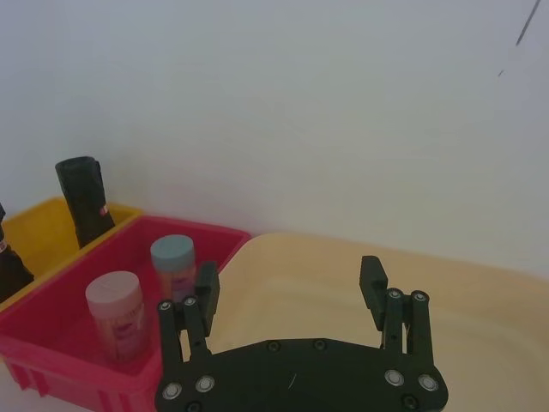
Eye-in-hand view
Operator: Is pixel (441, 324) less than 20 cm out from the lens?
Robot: No
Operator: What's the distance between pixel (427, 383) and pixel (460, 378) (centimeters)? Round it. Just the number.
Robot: 29
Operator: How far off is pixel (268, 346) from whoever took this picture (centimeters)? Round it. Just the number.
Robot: 12
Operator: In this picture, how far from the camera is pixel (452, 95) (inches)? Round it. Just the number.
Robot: 13
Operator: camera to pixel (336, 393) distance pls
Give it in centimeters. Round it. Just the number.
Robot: 10
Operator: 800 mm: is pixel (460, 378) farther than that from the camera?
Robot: No
